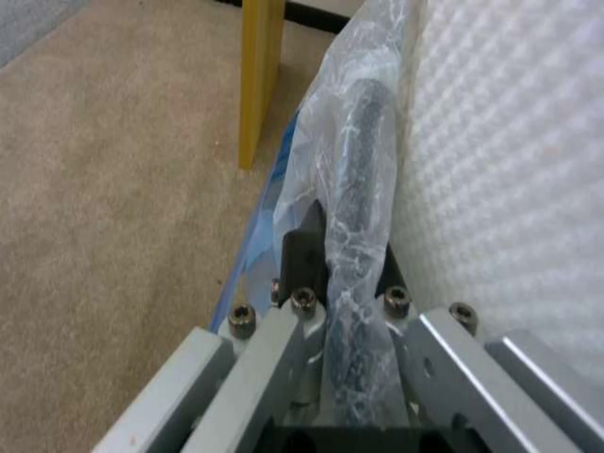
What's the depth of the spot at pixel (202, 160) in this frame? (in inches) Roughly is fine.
23 inches
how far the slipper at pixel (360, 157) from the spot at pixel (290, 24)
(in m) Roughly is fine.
1.02 meters
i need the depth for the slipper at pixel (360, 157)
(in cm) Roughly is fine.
11 centimeters
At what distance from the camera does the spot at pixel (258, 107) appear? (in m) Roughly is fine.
0.58 meters
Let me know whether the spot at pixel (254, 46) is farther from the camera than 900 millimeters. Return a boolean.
false
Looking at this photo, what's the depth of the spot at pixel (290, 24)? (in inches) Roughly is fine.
40 inches
